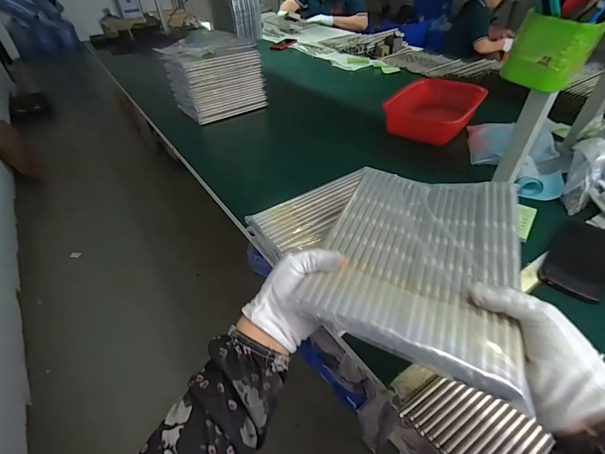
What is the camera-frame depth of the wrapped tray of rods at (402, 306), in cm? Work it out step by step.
Edges: (513, 185), (513, 404)
Real size across the line of sight ~ 22.0 cm
Size in pixels = 404 - 185 = 219 px
Focal length ~ 330 px
Distance = focal length * real size / size in pixels = 330 * 22.0 / 219 = 33.2 cm
